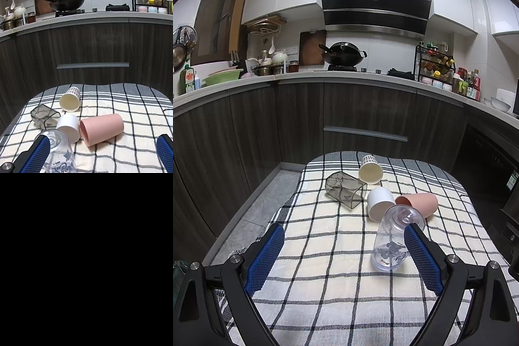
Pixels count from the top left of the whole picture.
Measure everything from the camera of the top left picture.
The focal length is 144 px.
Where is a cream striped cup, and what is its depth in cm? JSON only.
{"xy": [70, 99], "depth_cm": 49.7}
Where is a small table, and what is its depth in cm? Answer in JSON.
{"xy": [168, 104], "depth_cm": 52.0}
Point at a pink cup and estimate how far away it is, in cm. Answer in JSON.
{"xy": [102, 128], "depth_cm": 35.8}
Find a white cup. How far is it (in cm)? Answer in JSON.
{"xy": [69, 126], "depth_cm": 35.8}
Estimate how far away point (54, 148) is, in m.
0.224
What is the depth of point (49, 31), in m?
0.992
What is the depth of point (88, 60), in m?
1.105
